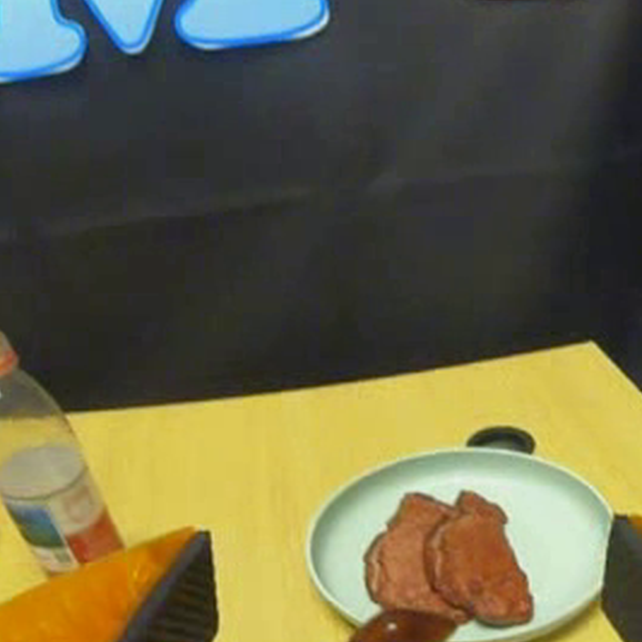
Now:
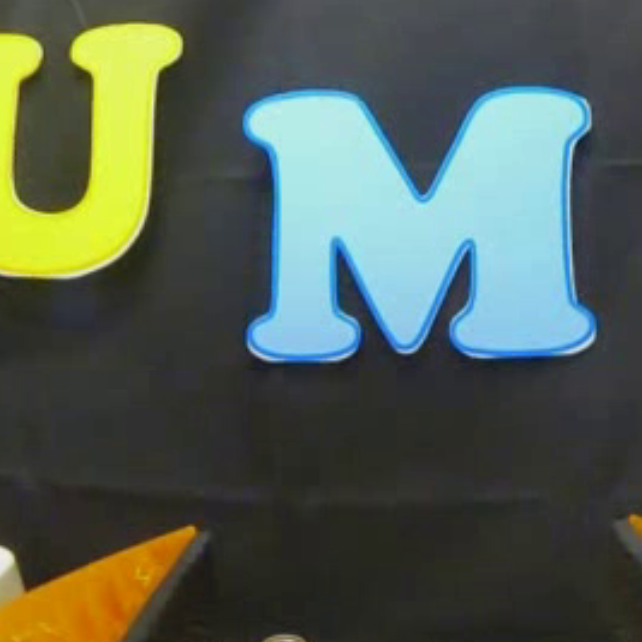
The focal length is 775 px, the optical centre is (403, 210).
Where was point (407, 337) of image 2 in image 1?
[133, 35]
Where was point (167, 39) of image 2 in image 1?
out of view
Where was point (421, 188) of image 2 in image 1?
out of view
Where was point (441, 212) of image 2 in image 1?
out of view
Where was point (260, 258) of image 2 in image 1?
out of view
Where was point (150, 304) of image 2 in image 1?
out of view
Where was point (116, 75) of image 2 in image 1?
out of view
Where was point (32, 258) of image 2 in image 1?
out of view
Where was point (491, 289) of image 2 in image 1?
out of view
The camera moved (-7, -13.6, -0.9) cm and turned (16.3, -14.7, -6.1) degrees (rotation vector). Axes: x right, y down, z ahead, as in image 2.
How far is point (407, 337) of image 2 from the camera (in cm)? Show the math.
Same point in image 1: (133, 35)
Lens distortion: too large to triangulate
Depth by eye ≈ 77.2 cm
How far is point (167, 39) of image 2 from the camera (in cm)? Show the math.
Same point in image 1: out of view, so can't triangulate
Depth by eye ≈ 83.4 cm
